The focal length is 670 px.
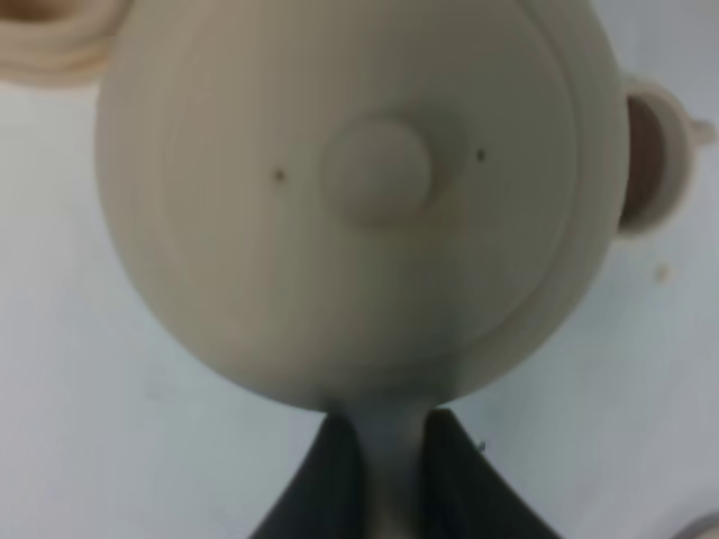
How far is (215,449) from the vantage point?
0.881 ft

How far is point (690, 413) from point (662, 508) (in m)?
0.053

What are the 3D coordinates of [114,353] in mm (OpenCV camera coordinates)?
(-89, 29, 248)

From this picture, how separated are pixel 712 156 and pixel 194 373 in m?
0.273

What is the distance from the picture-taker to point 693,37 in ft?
1.073

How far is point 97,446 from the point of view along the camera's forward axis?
25.2cm

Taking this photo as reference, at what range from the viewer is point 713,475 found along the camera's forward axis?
0.380 meters

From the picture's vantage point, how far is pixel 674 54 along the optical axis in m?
0.324

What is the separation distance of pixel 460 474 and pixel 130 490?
0.202 meters

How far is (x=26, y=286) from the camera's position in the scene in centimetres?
23.4

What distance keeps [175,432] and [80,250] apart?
0.078 metres

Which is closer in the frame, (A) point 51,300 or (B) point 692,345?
(A) point 51,300

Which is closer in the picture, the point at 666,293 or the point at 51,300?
the point at 51,300

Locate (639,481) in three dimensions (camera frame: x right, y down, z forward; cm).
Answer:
(14.8, 10.9, 35.9)

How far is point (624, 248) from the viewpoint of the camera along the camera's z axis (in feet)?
1.088

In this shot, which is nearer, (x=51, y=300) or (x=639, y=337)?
(x=51, y=300)

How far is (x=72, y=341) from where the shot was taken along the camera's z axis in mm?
243

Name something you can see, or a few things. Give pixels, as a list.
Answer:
- brown teapot (360, 191)
